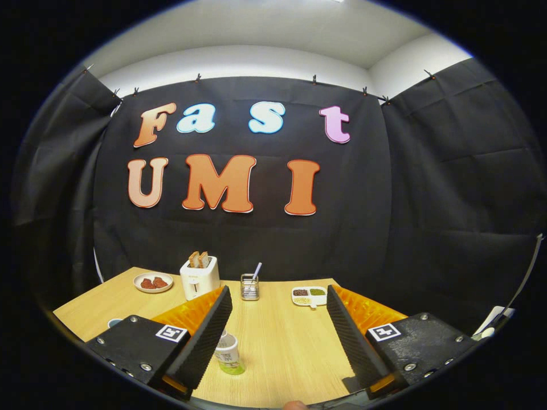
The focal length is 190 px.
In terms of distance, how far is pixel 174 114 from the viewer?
3.002 ft

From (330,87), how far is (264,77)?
449 millimetres

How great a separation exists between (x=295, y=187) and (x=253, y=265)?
19.27 inches

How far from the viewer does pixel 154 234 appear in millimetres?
869

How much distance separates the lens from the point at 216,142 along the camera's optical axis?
2.951 ft

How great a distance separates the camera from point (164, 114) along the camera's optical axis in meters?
0.913

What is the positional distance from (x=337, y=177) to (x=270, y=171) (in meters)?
0.351

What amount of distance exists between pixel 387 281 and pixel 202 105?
5.381 ft

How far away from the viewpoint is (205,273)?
0.597 metres

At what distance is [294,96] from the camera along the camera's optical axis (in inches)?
37.77

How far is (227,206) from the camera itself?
2.872 feet

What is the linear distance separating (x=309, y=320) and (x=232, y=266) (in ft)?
1.644

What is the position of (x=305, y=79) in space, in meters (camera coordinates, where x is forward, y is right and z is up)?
(1.071, 0.220, 1.077)

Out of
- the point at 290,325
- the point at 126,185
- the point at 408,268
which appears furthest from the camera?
the point at 126,185

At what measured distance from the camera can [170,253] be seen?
0.867 metres

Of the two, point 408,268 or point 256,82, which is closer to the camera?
point 408,268

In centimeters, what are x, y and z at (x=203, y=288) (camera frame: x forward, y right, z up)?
(59.2, -26.4, -34.9)

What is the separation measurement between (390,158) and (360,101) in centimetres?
50.9

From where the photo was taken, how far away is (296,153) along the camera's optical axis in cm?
91.8

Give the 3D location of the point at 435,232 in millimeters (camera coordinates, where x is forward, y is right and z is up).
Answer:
(650, 788, -142)

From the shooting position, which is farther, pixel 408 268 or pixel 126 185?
pixel 126 185

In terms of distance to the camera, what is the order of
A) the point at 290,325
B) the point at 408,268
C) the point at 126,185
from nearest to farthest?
the point at 290,325 → the point at 408,268 → the point at 126,185
